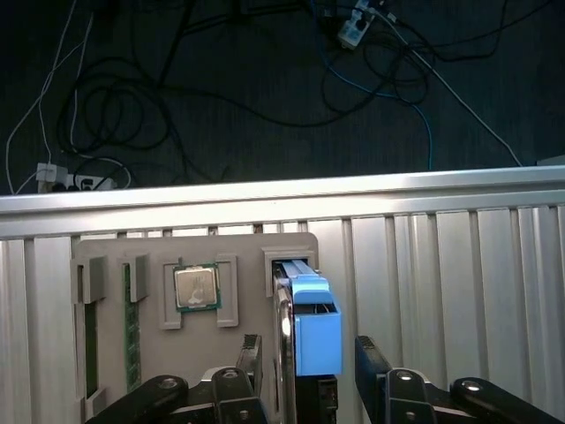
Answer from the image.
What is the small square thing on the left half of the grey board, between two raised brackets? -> It is a computer processor chip with a silvery metal top and a green edge.
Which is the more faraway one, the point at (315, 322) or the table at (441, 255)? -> table
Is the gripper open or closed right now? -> It's open.
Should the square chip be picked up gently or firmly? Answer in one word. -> Gently
